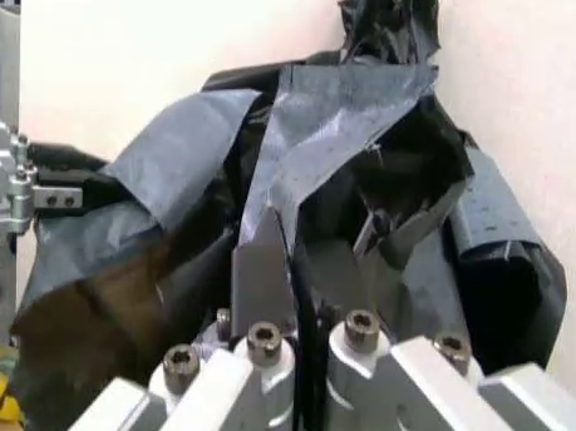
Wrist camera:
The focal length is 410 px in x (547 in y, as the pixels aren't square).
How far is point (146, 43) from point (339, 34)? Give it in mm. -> 255 millimeters
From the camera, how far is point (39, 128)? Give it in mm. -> 632 millimeters
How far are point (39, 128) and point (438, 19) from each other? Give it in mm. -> 603 millimeters
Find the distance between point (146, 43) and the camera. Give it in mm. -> 499 millimeters
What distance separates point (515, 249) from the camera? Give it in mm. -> 256 millimeters
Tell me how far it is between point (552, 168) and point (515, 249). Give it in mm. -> 97 millimeters
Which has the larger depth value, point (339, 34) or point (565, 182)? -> Point (339, 34)
